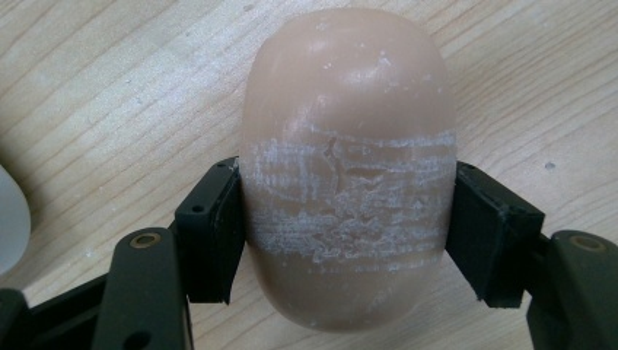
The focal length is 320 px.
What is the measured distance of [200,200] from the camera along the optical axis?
67 millimetres

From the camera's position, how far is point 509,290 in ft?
0.221

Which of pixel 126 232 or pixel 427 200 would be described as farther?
pixel 126 232

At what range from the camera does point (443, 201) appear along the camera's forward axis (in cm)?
7.3

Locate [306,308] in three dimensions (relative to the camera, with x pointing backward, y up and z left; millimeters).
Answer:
(-77, -33, 1)

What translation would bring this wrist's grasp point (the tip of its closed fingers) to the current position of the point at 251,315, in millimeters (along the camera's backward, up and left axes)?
(-1, -44, 31)

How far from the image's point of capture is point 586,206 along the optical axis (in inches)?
4.02

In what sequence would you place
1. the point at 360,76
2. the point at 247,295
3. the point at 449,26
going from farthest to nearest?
the point at 247,295 > the point at 449,26 > the point at 360,76

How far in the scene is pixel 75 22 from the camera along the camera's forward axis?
91mm

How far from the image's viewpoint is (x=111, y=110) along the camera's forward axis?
97mm

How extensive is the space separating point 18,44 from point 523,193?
162 millimetres

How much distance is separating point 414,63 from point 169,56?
70 millimetres

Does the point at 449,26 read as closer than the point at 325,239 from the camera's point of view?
No

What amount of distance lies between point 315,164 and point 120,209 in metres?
0.077

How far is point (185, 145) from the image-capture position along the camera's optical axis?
0.326 ft

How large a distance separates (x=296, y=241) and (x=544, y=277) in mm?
50

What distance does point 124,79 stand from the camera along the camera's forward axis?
0.095m

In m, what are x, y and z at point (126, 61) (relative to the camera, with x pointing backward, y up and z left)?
(-0.094, 0.034, 0.055)

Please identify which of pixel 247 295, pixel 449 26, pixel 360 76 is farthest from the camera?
pixel 247 295

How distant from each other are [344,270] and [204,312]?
6.9 centimetres

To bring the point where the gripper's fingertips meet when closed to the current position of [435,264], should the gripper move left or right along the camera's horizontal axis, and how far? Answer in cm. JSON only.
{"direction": "right", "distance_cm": 2.1}

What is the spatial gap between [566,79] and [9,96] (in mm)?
168

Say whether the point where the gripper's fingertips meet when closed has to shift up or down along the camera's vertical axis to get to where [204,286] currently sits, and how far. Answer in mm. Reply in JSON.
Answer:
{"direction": "down", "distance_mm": 17}

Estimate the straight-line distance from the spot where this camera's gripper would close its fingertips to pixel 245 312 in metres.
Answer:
0.053

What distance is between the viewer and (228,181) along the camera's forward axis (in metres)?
0.074

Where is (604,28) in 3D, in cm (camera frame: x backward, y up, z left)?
(-8.9, 4.2, -8.3)

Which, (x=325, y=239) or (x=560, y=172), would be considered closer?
(x=325, y=239)
